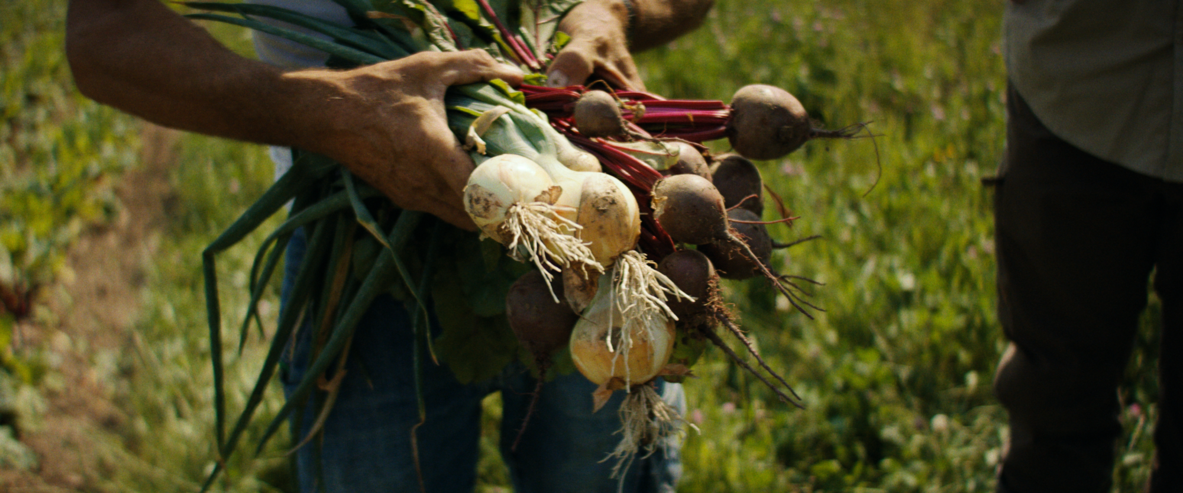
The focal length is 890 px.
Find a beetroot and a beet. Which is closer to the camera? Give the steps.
Beetroot: at (772, 123), depth: about 80.1 cm
Beet: at (538, 327), depth: about 70.7 cm
Depths: 70.7 < 80.1
Answer: beet
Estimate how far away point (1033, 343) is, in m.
1.132
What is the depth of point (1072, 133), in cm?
103.3
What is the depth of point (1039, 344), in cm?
112.3
